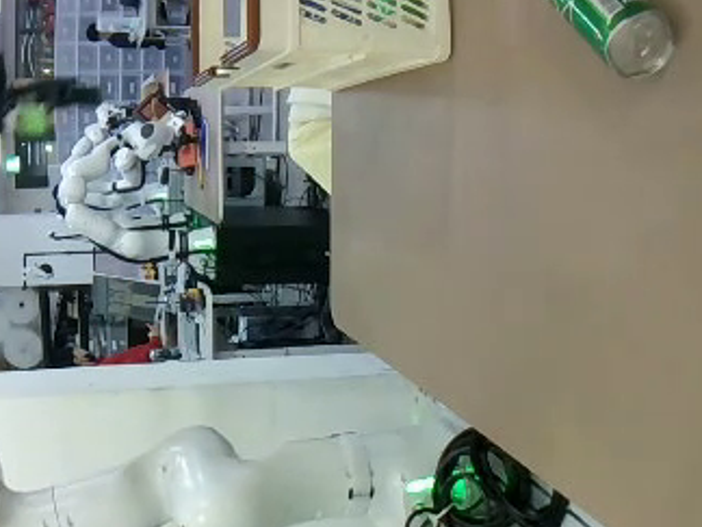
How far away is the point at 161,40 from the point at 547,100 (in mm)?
4271

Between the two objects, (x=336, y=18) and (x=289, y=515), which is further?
(x=289, y=515)

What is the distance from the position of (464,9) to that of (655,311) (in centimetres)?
37.6

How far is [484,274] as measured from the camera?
72.7 centimetres

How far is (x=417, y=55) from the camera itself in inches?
30.36

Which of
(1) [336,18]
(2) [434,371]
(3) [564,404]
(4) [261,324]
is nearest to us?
(3) [564,404]

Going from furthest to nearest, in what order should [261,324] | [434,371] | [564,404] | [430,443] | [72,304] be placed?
[72,304]
[261,324]
[430,443]
[434,371]
[564,404]

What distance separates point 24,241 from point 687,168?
4.253 meters

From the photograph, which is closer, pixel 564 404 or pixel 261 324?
pixel 564 404

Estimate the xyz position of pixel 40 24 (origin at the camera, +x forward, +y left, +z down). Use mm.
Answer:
(4365, 1835, -1500)

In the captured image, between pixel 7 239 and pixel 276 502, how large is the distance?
3.764 metres

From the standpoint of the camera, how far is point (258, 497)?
0.899 m

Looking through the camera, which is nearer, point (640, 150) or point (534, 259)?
point (640, 150)

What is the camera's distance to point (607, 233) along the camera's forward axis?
54.9 cm

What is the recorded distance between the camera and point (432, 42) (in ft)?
2.513

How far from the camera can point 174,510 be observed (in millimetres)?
891

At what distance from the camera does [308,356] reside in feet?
6.840

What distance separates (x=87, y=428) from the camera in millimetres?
1708

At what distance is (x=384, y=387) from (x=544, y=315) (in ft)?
4.442

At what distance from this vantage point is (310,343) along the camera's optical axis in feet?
11.229

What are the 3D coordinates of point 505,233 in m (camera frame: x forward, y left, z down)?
(0.690, -0.138, -0.029)

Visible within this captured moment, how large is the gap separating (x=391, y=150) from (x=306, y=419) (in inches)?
42.98

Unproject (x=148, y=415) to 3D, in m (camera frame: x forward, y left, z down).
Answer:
(1.757, 0.471, 0.350)
